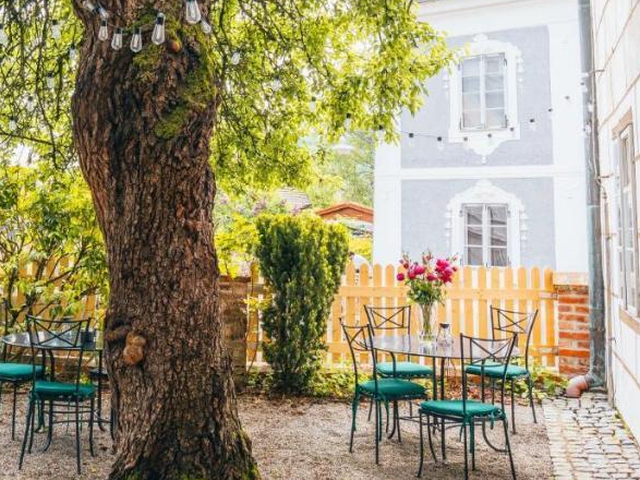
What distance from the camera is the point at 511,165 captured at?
1353 centimetres

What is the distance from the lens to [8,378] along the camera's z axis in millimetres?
5674

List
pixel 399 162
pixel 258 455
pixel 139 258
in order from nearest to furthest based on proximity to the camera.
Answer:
pixel 139 258 < pixel 258 455 < pixel 399 162

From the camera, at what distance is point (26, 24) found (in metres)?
5.49

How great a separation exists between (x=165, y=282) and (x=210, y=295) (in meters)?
0.28

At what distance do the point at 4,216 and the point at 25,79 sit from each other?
192 centimetres

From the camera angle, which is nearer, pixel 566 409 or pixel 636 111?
pixel 636 111

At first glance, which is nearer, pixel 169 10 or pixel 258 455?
pixel 169 10

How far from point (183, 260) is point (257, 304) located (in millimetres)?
4405

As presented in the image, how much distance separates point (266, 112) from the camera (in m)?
6.66

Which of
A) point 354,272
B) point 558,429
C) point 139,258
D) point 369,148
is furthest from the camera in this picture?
point 369,148

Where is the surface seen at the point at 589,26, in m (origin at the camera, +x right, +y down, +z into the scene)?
(2.97, -2.43, 8.39)

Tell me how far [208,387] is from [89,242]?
4.23 m

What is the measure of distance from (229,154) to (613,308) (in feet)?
14.2

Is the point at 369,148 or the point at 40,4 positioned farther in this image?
the point at 369,148

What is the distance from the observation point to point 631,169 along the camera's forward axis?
6189 millimetres

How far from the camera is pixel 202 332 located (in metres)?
3.52

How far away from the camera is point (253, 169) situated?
22.3 feet

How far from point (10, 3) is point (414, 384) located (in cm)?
443

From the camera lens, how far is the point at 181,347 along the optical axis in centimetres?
345

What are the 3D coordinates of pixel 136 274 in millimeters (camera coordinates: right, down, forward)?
(-925, 173, 3427)

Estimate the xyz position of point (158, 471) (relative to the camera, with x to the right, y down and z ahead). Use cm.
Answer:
(-80, 113, 342)

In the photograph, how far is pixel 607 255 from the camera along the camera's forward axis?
323 inches
